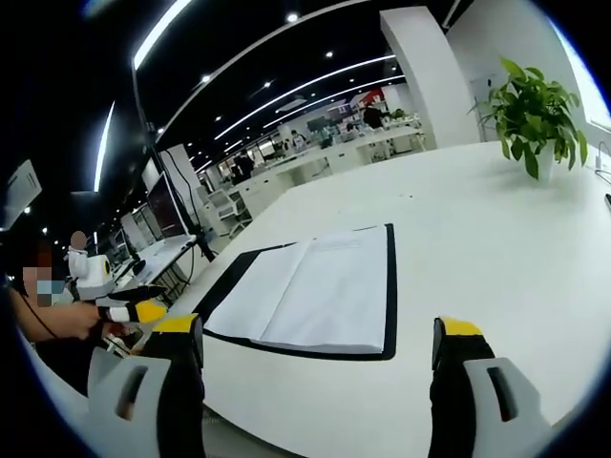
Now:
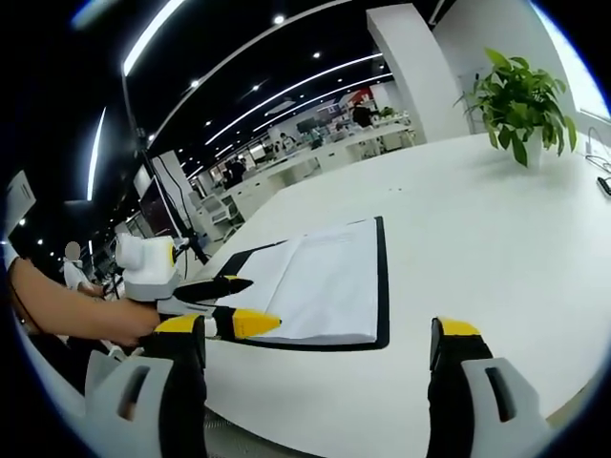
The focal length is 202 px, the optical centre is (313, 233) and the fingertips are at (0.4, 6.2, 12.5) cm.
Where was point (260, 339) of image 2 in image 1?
[265, 343]
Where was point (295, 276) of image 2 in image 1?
[303, 281]
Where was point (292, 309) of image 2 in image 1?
[300, 315]
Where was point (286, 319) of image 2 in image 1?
[294, 325]
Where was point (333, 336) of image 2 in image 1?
[340, 345]
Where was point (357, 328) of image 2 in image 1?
[364, 339]
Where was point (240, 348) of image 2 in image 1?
[242, 351]
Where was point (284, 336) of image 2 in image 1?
[290, 342]
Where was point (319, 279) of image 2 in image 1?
[328, 285]
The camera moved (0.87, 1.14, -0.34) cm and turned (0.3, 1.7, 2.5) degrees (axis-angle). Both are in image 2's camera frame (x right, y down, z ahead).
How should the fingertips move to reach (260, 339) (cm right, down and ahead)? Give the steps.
In image 1: (265, 343)
Lens distortion: too large to triangulate
Estimated depth ≈ 27.6 cm
Right of the camera ≈ -8.3 cm
Down from the camera ≈ 16.5 cm
Offset = (right, down, depth) − fingertips = (-8.3, 16.5, 27.6) − (0.4, 6.2, 12.5) = (-8.7, 10.3, 15.1) cm
Between the fingers? no
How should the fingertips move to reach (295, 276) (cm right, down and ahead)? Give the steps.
In image 1: (303, 281)
Lens distortion: small
Corrected for the turn = (303, 281) rotated by (-0.3, -1.7, -2.5) degrees = (299, 283)
Shift in y = 283 − 276 = 7 px, too small to triangulate
Estimated depth ≈ 38.0 cm
Right of the camera ≈ -3.4 cm
Down from the camera ≈ 8.3 cm
Offset = (right, down, depth) − fingertips = (-3.4, 8.3, 38.0) − (0.4, 6.2, 12.5) = (-3.8, 2.1, 25.5) cm
Between the fingers? no
